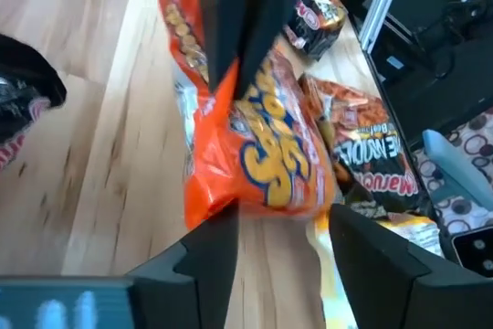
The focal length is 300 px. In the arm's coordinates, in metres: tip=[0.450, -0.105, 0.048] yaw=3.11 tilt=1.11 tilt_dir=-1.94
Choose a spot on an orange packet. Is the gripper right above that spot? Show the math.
Orange packet: pixel (264, 145)
Going straight down, the gripper lands at: (218, 263)
Error right in the image ≈ -0.012 m (as if seen from straight overhead; perspective puts the point's pixel right of the landing spot)
Error up in the image ≈ 0.030 m
Image right, in the arm's axes = (cos(yaw), sin(yaw)) = (cos(3.11), sin(3.11)) = (-1.000, 0.032)
Image up, in the arm's axes = (-sin(yaw), cos(yaw)) = (-0.032, -1.000)
Move = error right · image right + error up · image up = -0.012 · (-1.000, 0.032) + 0.030 · (-0.032, -1.000) = (0.011, -0.030) m
Target = tip + move = (0.450, -0.105) + (0.011, -0.030) = (0.461, -0.135) m
Distance to move = √(0.011² + (-0.030)²) = 0.032 m
Lined up (within 0.02 m)? 0.032 ≥ 0.02, so no
